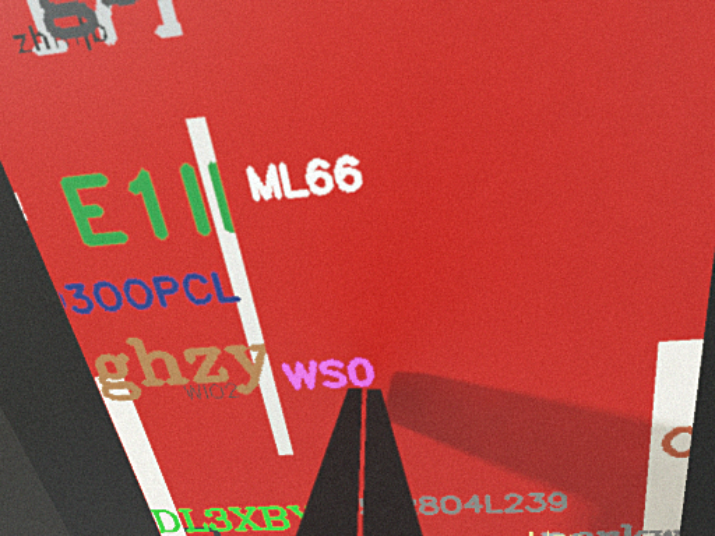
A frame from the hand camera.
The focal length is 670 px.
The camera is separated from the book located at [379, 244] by five inches.
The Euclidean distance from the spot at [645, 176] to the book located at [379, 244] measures two inches.
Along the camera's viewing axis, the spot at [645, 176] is five inches out.
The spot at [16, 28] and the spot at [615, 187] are four inches apart.
